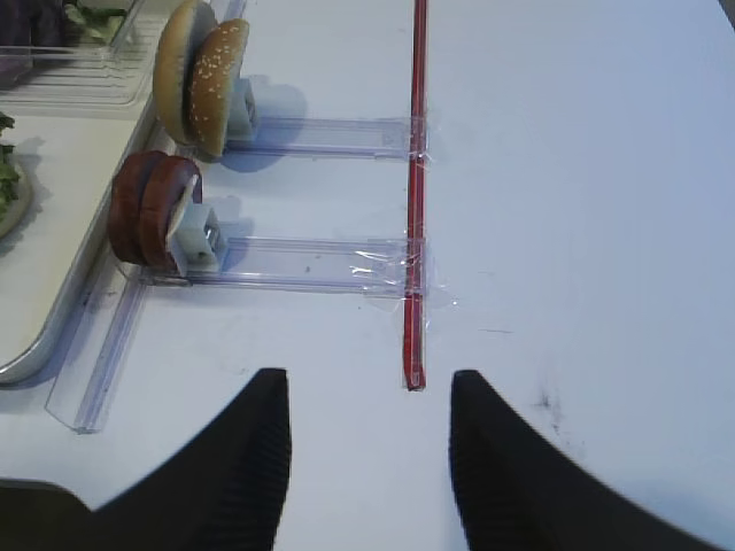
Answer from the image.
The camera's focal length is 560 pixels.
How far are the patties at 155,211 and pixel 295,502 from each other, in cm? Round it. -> Somewhere around 16 cm.
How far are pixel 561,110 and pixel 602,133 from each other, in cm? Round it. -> Somewhere around 4 cm.
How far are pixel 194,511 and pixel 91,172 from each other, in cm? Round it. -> Somewhere around 37 cm.
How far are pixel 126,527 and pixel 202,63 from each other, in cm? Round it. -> Somewhere around 31 cm.
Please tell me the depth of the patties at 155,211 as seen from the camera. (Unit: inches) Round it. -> Roughly 12 in from the viewpoint.
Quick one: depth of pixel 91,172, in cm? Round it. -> Close to 39 cm.
